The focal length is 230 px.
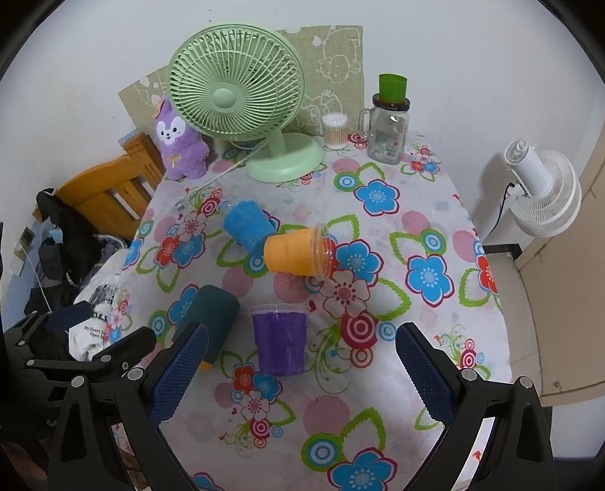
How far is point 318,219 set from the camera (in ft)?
1.299

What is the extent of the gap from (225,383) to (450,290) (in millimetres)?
348

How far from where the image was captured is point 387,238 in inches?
14.02

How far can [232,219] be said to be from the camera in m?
0.341

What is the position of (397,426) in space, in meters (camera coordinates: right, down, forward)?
(0.119, 0.221, 0.206)

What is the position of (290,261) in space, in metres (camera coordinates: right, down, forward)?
(-0.015, 0.020, 0.300)

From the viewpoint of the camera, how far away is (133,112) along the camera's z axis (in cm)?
43.0

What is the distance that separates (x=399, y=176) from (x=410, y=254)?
0.186 metres

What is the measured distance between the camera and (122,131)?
470 mm

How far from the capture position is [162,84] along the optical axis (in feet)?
1.283

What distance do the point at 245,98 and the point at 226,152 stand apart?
0.322m

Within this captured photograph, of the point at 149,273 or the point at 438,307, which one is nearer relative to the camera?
the point at 438,307

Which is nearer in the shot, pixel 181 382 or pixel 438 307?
pixel 181 382

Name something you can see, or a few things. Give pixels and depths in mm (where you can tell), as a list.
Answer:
- blue cup (248, 226): 336 mm
- orange cup (298, 252): 294 mm
- purple cup (279, 338): 235 mm
- green lid (393, 89): 325 mm
- cotton-swab jar (336, 130): 458 mm
- white fan (542, 188)

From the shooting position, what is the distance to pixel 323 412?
0.763 feet

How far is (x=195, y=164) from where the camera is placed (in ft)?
1.628

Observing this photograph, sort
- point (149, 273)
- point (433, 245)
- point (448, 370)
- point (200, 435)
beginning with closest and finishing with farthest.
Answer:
point (448, 370)
point (200, 435)
point (433, 245)
point (149, 273)

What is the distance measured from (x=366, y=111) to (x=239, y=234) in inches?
13.64
